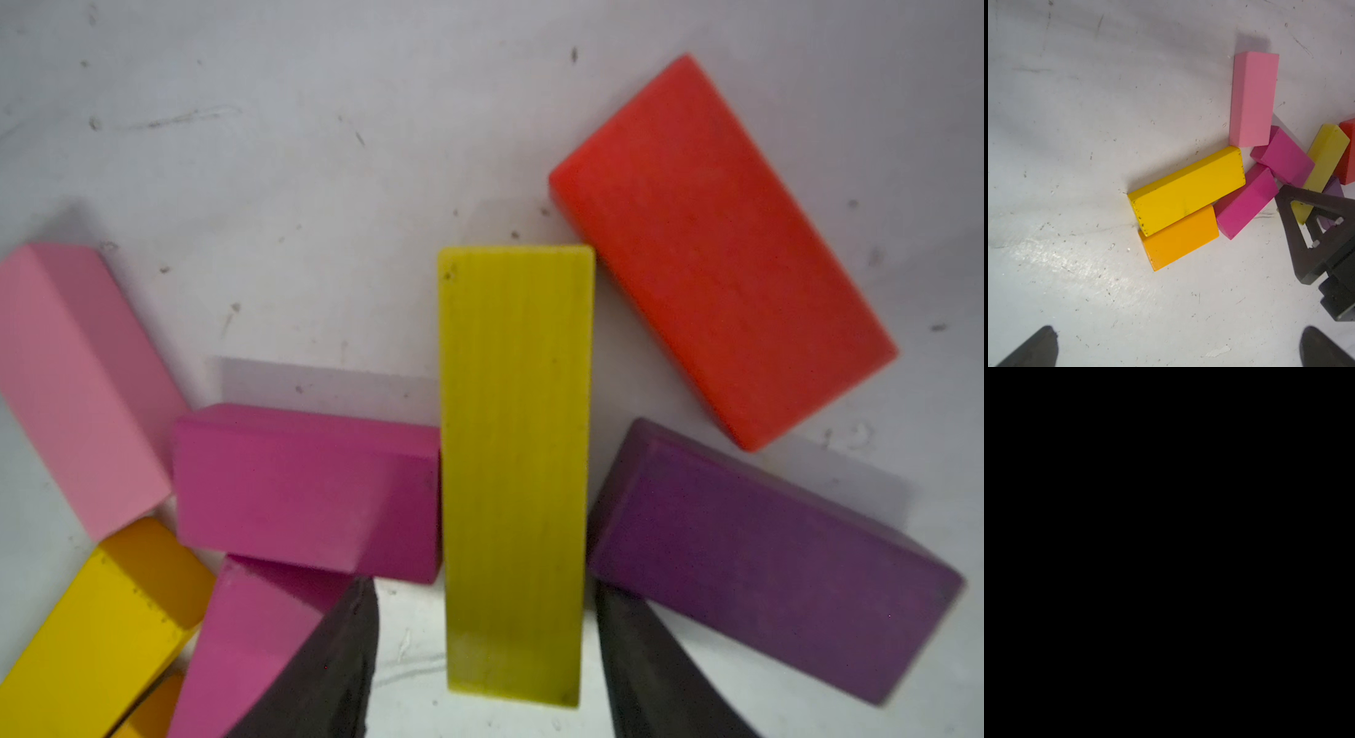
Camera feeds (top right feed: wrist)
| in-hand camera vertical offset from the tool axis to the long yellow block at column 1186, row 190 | 1.5 centimeters up |
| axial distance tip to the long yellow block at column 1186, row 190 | 9.8 centimeters |
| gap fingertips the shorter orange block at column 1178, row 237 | 9.3 centimeters |
